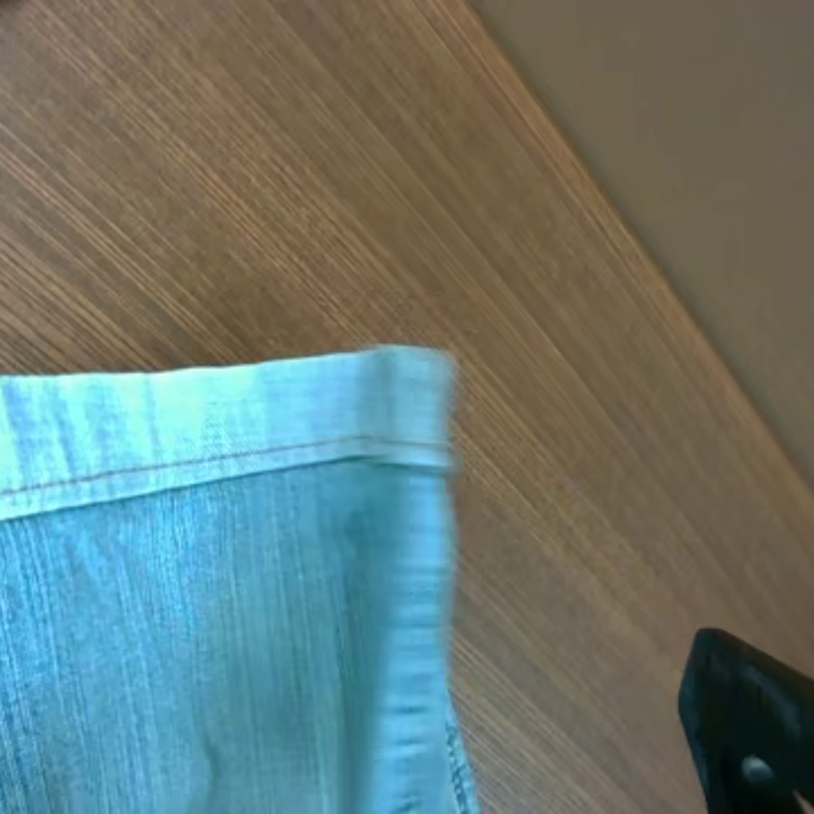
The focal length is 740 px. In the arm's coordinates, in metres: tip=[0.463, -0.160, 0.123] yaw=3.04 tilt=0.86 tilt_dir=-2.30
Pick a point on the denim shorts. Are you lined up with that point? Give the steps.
Denim shorts: pixel (172, 530)
Going straight down, the gripper lands at: (60, 608)
Gap right in the image ~ 0.032 m
Gap up in the image ~ 0.022 m
Image right, in the arm's axes = (cos(yaw), sin(yaw)) = (cos(3.04), sin(3.04)) = (-0.995, 0.101)
Image up, in the arm's axes = (-sin(yaw), cos(yaw)) = (-0.101, -0.995)
Move = gap right * image right + gap up * image up = 0.032 * (-0.995, 0.101) + 0.022 * (-0.101, -0.995) = (-0.034, -0.019) m
New position = tip + move = (0.463, -0.160) + (-0.034, -0.019) = (0.429, -0.179) m
Distance to move = sqrt((-0.034)**2 + (-0.019)**2) = 0.039 m
Lined up (within 0.02 m)? 0.039 >= 0.02, so no
